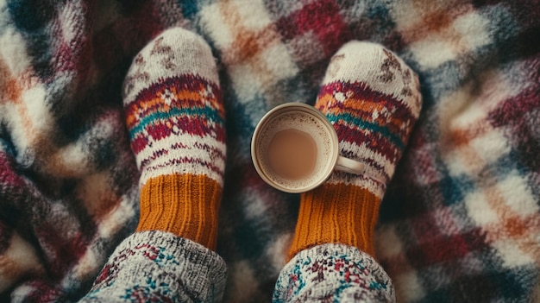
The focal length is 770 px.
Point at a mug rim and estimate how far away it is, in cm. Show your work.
Location: (319, 118)
Opposite edges: (290, 102), (300, 192)
Apparent size = sqrt((300 - 290)^2 + (192 - 102)^2) = 91 px
True size ≈ 8.7 cm
Depth = focal length * true size / apparent size = 770 * 8.7 / 91 = 73.6 cm
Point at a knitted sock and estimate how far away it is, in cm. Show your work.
Location: (177, 135)
Opposite edges: (170, 30), (185, 237)
Apparent size = sqrt((185 - 170)^2 + (237 - 30)^2) = 208 px
True size ≈ 21.9 cm
Depth = focal length * true size / apparent size = 770 * 21.9 / 208 = 81.1 cm
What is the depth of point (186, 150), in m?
0.803
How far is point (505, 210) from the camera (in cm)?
81.6
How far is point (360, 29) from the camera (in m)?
0.842
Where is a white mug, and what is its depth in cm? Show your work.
Location: (307, 127)
Opposite edges: (255, 128), (362, 173)
Apparent size = sqrt((362 - 255)^2 + (173 - 128)^2) = 116 px
True size ≈ 11.3 cm
Depth = focal length * true size / apparent size = 770 * 11.3 / 116 = 75.0 cm
